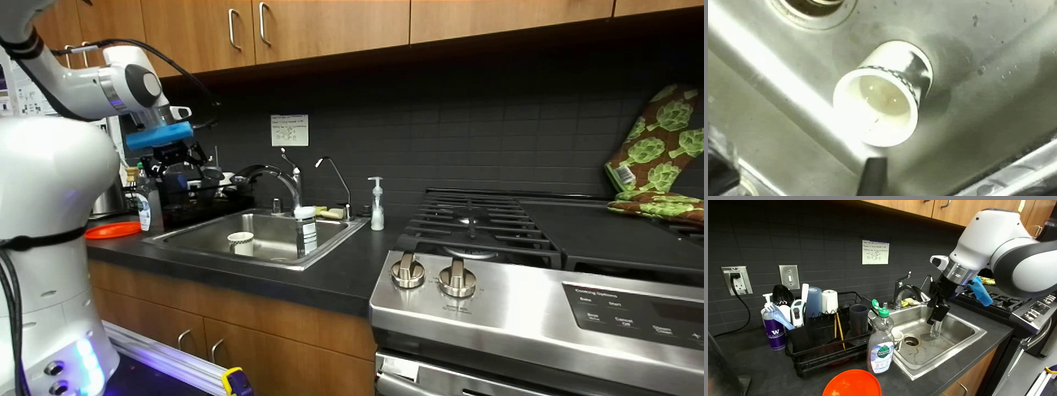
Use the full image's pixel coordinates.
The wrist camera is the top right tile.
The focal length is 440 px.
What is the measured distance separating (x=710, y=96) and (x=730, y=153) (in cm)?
30.6

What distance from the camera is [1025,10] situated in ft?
1.337

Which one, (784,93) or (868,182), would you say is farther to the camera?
(784,93)

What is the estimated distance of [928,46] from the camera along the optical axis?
0.460m

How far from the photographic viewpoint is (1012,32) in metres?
0.422

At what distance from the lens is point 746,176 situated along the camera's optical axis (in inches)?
17.82

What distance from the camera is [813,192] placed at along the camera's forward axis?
485mm

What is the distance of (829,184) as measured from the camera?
50.5 cm

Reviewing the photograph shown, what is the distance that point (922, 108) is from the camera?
0.496 meters

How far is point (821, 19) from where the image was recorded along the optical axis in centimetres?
49.0

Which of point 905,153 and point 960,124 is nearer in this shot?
point 960,124

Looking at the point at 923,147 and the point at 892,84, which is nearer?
the point at 892,84

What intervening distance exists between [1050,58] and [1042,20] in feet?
0.119

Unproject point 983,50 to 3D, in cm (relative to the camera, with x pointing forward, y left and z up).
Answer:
(44.1, -10.4, 4.9)

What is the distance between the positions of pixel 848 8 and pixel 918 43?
82 mm

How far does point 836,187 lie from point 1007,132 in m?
0.217

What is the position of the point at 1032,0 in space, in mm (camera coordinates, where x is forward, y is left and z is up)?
(401, -139, 90)
